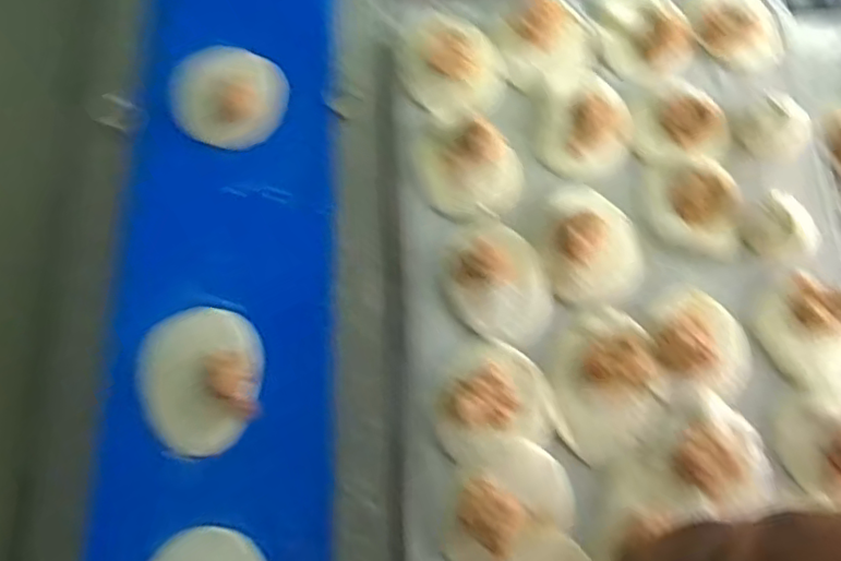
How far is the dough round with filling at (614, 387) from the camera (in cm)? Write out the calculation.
Edge pixels: (604, 308), (602, 465)
Actual size ≈ 13.1 cm
Size in the image = √((604 - 602)² + (465 - 308)²) = 157 px
Focal length ≈ 640 px
Distance = focal length · actual size / size in the image = 640 · 13.1 / 157 = 53.4 cm
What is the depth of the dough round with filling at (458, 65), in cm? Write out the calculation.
Edge pixels: (447, 14), (447, 121)
Actual size ≈ 10.1 cm
Size in the image = 121 - 14 = 107 px
Distance = focal length · actual size / size in the image = 640 · 10.1 / 107 = 60.4 cm
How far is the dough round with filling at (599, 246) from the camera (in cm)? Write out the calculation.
Edge pixels: (583, 185), (583, 308)
Actual size ≈ 10.8 cm
Size in the image = 308 - 185 = 123 px
Distance = focal length · actual size / size in the image = 640 · 10.8 / 123 = 56.2 cm
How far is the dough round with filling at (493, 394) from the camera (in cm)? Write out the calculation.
Edge pixels: (471, 344), (471, 457)
Actual size ≈ 9.1 cm
Size in the image = 457 - 344 = 113 px
Distance = focal length · actual size / size in the image = 640 · 9.1 / 113 = 51.5 cm
